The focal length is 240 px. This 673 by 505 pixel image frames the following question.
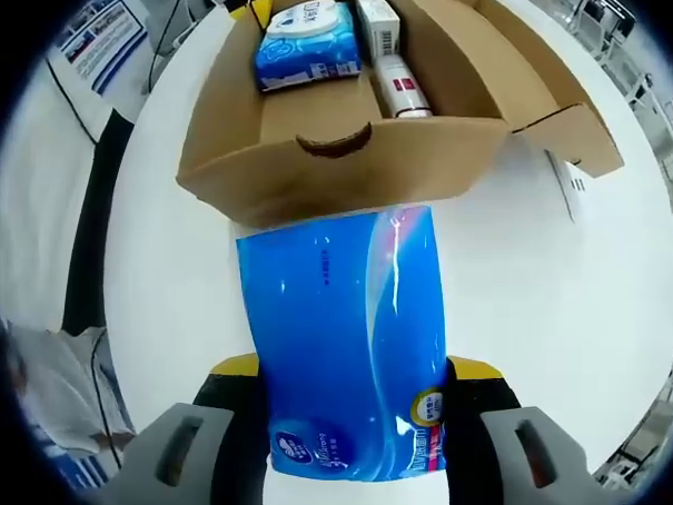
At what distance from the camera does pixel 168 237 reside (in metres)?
0.193

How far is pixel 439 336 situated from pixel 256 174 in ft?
0.343

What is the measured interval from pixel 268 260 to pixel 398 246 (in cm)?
5.1

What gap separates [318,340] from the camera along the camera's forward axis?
0.274ft

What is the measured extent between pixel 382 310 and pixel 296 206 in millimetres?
88

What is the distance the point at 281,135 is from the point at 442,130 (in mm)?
150

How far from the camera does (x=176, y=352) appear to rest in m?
0.173

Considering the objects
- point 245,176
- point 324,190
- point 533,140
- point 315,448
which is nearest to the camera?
point 315,448

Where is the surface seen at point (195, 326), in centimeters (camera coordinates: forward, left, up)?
(17.3, 12.6, -6.5)

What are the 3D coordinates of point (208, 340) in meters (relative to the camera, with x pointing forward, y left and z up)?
(0.170, 0.110, -0.075)

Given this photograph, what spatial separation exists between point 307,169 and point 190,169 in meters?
0.055

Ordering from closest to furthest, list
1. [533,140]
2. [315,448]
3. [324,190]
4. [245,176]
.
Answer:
[315,448] → [245,176] → [324,190] → [533,140]

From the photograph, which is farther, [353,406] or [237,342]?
[237,342]

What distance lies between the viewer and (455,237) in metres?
0.152

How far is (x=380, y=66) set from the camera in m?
0.154

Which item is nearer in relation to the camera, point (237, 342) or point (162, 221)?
point (237, 342)

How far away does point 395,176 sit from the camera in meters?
0.117

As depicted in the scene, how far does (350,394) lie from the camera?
3.07 inches

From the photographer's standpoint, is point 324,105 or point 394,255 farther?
point 324,105

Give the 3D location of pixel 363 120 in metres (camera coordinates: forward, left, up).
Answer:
(0.174, -0.021, 0.111)

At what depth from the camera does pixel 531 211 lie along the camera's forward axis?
14.6cm

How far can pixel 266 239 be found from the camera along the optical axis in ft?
0.306

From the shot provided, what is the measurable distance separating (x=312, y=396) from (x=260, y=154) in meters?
0.098
